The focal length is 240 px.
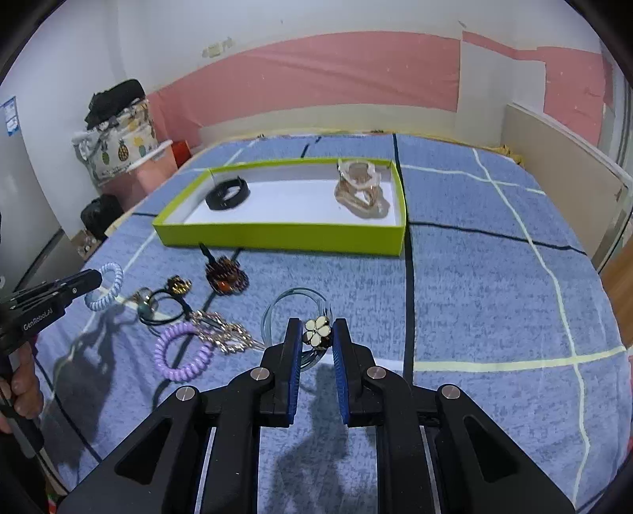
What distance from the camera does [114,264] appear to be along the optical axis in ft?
0.596

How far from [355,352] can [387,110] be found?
144.6 cm

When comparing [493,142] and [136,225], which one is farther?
[493,142]

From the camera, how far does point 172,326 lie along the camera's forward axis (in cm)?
17.1

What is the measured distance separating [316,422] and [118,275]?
0.687 feet

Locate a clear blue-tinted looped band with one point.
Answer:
(293, 305)

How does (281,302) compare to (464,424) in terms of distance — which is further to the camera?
(281,302)

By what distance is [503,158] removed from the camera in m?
0.365

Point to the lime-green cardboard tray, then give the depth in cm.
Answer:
[277, 237], 21.8 cm

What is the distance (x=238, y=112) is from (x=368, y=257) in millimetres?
1622

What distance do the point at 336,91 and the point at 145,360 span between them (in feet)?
4.829

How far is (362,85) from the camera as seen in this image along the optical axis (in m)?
1.065

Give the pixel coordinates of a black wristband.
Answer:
(228, 193)

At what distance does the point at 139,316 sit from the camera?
17.7 centimetres

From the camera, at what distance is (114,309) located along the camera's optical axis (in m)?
0.195

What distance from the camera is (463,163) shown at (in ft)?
1.135

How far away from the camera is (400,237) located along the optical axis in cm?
19.4

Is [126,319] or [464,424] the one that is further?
[126,319]

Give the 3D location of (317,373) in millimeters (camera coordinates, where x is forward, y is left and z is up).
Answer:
(146, -1, -69)

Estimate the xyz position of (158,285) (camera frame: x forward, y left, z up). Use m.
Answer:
(0.215, 0.164, -0.021)
